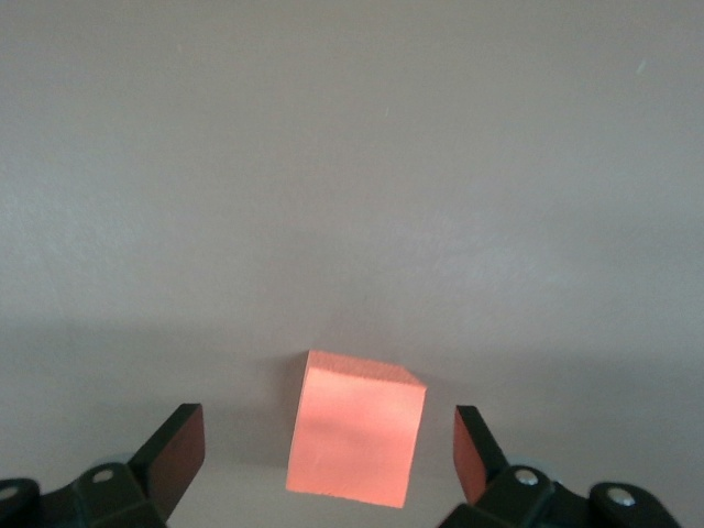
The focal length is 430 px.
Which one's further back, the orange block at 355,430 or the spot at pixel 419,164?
spot at pixel 419,164

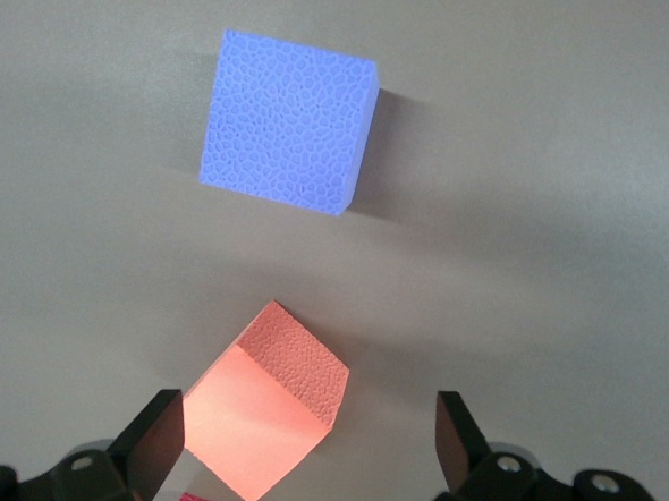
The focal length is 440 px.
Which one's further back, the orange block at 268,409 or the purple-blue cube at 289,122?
orange block

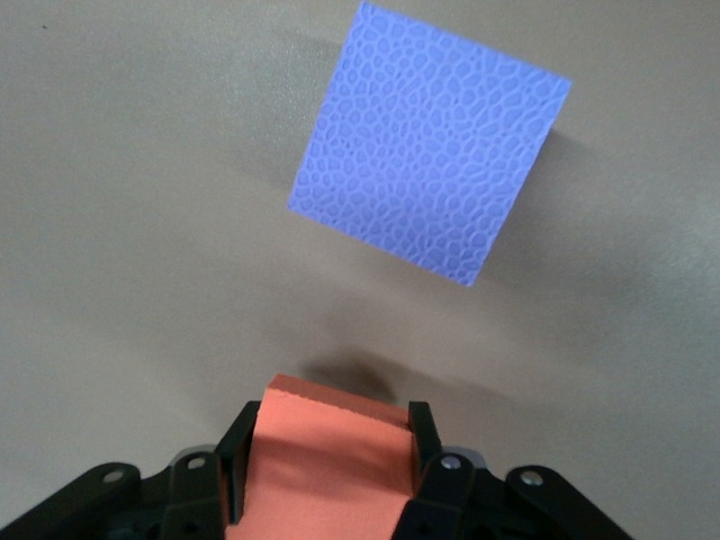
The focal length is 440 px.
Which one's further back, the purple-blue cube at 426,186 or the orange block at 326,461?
orange block

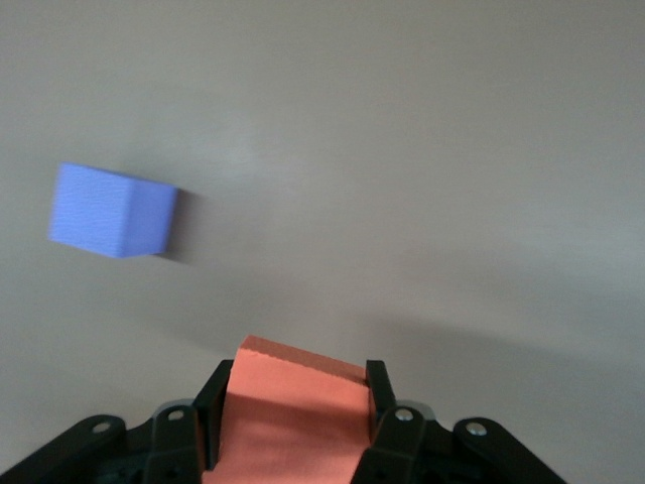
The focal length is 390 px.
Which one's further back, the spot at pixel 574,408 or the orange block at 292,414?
spot at pixel 574,408

